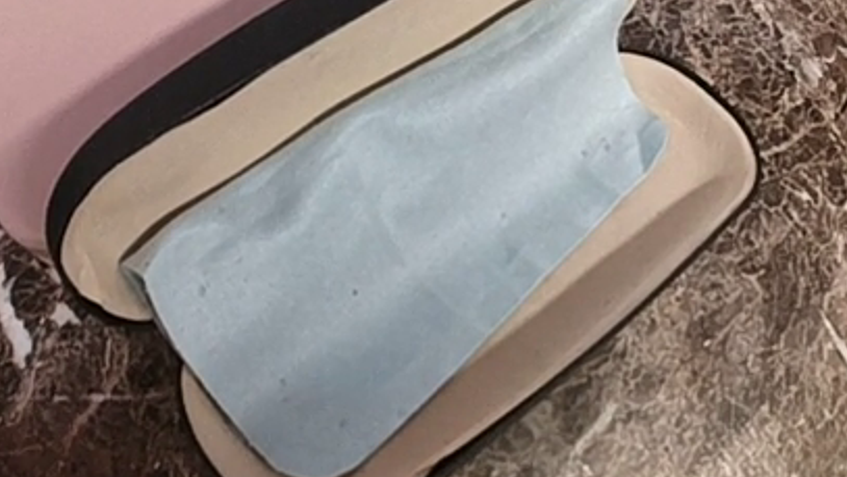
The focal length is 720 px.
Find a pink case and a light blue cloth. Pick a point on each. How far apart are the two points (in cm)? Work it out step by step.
Pink case: pixel (36, 63), depth: about 13.7 cm
Light blue cloth: pixel (327, 288), depth: about 15.1 cm
Difference across the image: about 8.2 cm
Depth difference = 15.1 - 13.7 = 1.4 cm
Distance = sqrt(difference across the image^2 + depth difference^2) = sqrt(8.2^2 + 1.4^2) = 8.3 cm
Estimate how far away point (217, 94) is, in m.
0.104
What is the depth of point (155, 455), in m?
0.148
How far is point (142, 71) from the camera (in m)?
0.143
